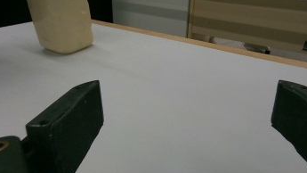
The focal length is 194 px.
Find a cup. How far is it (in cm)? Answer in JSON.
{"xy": [60, 19], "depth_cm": 33.2}
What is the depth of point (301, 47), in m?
1.270
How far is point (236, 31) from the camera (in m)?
1.418
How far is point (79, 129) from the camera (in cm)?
7.6
